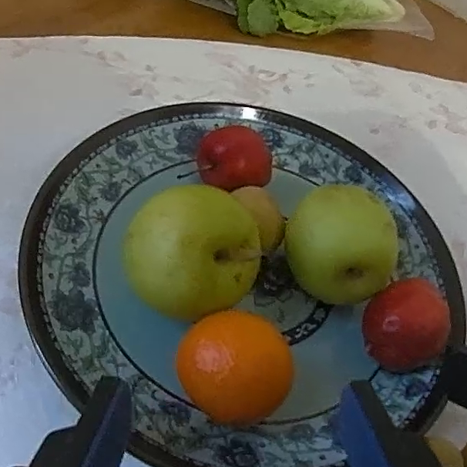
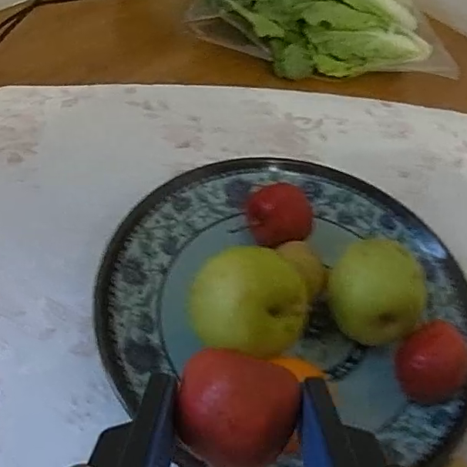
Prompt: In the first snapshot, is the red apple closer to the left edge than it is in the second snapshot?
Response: no

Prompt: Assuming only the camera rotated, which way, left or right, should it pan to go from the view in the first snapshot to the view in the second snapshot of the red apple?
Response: right

